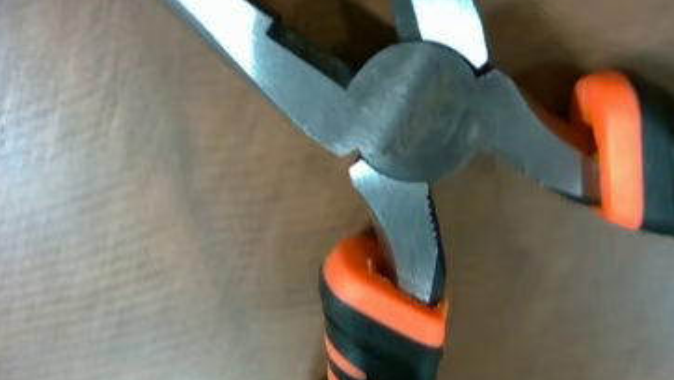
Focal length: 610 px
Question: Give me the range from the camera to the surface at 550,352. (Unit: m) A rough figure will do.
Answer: about 0.09 m

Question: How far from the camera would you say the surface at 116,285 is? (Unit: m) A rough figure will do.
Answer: about 0.10 m

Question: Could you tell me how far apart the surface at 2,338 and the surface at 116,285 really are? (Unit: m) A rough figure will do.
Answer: about 0.02 m

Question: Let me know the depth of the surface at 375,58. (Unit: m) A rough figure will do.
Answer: about 0.07 m

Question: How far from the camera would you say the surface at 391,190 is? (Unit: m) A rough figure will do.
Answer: about 0.08 m

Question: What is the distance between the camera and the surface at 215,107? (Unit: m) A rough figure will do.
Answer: about 0.09 m

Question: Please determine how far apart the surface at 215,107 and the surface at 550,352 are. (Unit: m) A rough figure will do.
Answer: about 0.06 m

